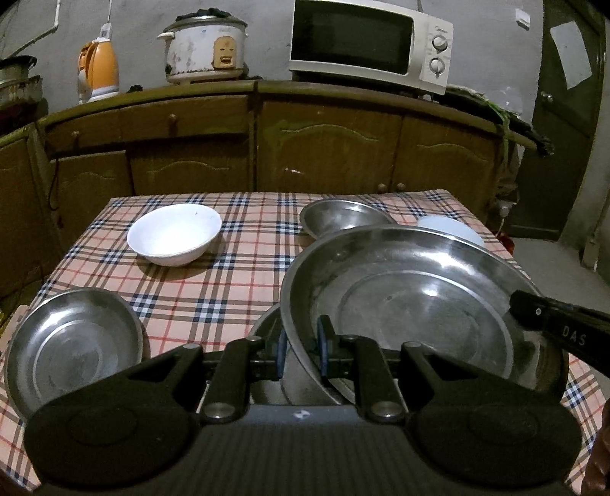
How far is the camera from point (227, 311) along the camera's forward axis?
34.3cm

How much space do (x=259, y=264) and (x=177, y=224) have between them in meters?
0.162

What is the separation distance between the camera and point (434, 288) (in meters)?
0.219

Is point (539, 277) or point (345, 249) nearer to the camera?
point (345, 249)

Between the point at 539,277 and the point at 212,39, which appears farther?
the point at 539,277

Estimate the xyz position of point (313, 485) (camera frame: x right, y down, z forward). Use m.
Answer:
(0.002, 0.039, 0.038)

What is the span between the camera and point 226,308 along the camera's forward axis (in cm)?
34.7

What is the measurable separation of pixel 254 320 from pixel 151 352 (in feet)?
0.438

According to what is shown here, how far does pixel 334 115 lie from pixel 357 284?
0.574 m

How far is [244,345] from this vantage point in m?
0.100

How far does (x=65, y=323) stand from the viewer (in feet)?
0.896

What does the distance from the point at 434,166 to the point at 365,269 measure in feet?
2.137

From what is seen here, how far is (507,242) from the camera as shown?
1.045m

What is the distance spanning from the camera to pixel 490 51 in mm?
829

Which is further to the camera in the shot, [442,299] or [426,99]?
[426,99]

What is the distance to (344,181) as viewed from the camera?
74.8 centimetres

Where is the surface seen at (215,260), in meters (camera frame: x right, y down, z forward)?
(-0.136, -0.001, 0.421)
